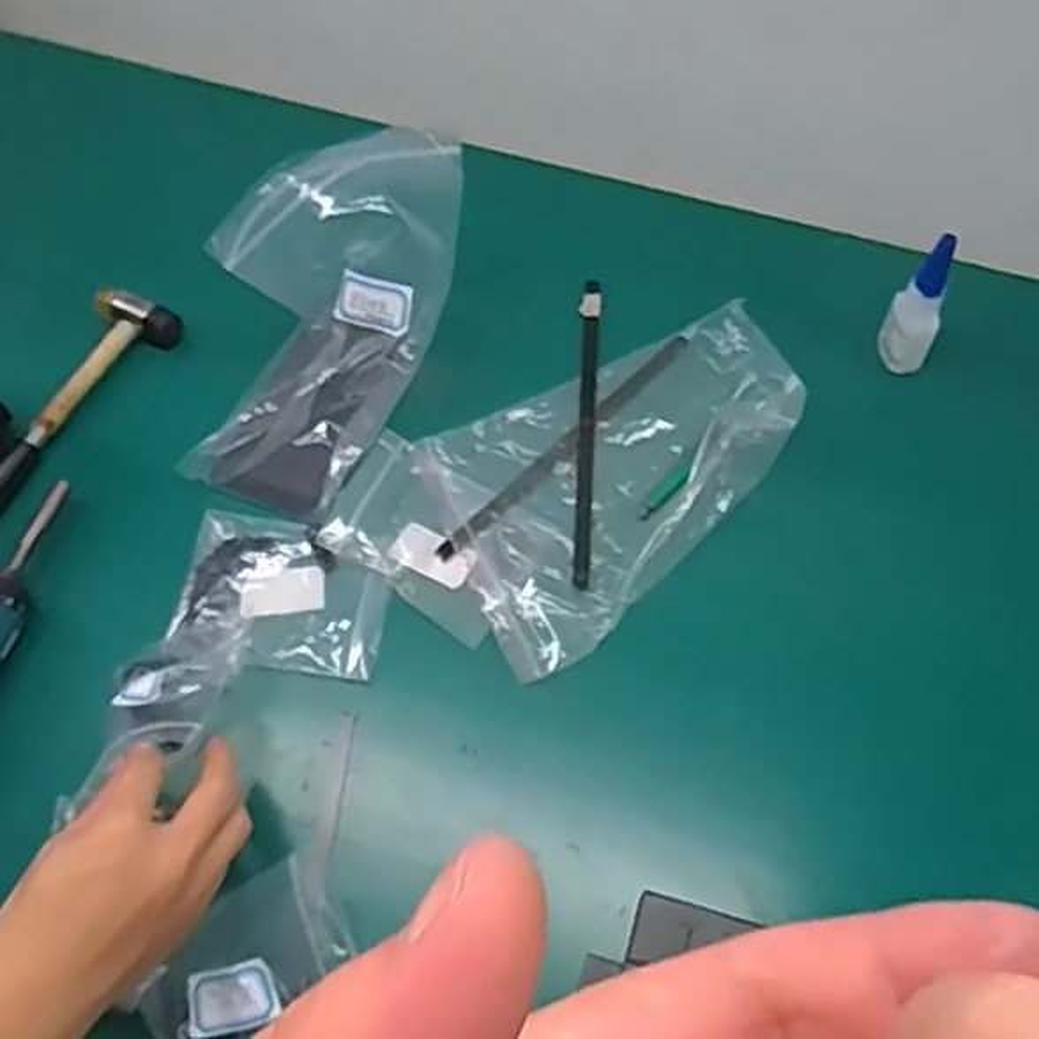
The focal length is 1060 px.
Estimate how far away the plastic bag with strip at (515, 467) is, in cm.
64.9
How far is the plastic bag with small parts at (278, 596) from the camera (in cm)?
62.8
